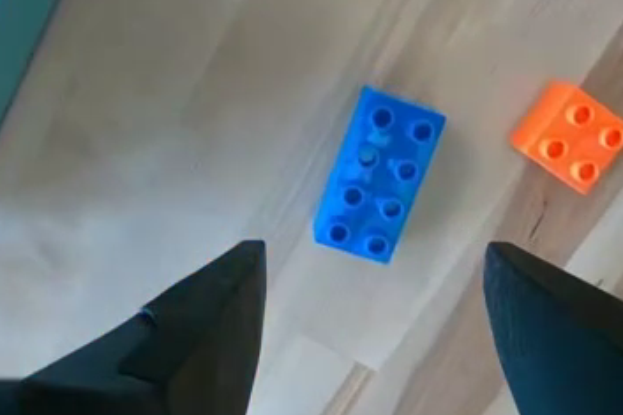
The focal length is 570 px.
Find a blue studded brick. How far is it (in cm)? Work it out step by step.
Location: (380, 175)
Opposite edges: (347, 253), (405, 101)
Size in pixels = sqrt((405 - 347)^2 + (253 - 101)^2) = 163 px
Actual size: about 6.4 cm
Distance from the camera = focal length * actual size / size in pixels = 570 * 6.4 / 163 = 22.4 cm
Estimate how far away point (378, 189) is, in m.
0.221
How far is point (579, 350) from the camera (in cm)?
7.5
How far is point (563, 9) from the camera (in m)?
0.225
